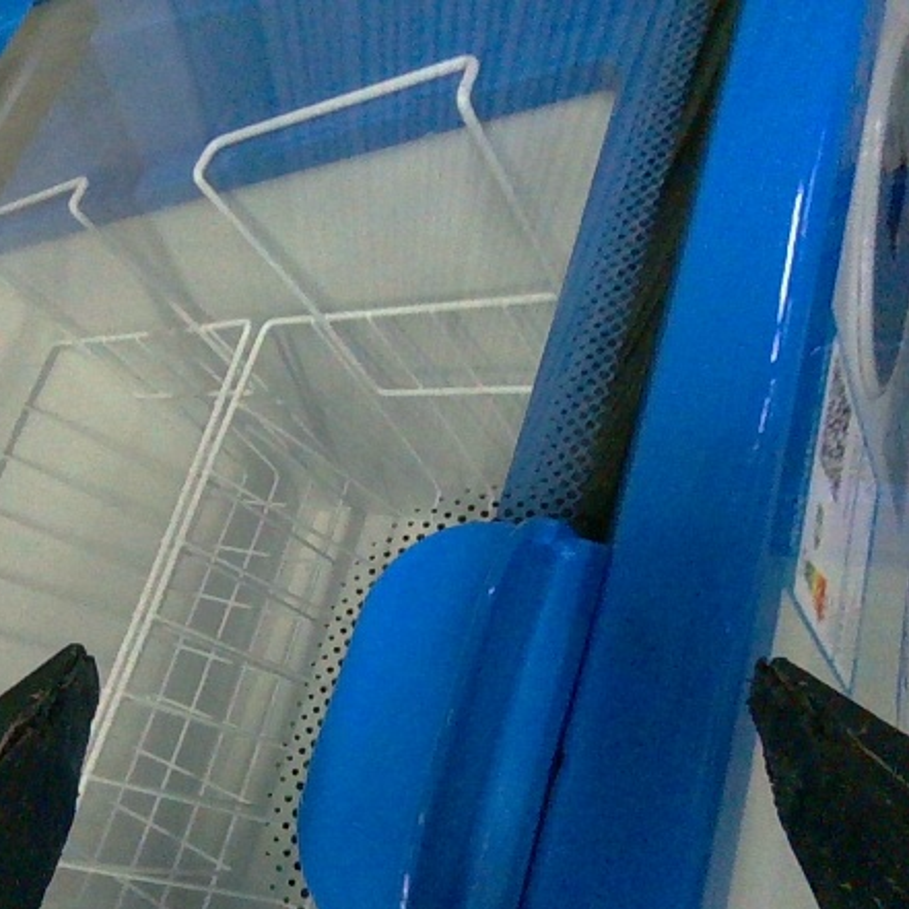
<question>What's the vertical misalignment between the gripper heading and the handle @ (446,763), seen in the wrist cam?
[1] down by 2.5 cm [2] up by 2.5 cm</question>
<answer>[1] down by 2.5 cm</answer>
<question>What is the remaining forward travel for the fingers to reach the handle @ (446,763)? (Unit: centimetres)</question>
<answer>1.0 cm.</answer>
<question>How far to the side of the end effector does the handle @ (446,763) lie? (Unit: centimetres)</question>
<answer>Right by 0.6 cm.</answer>
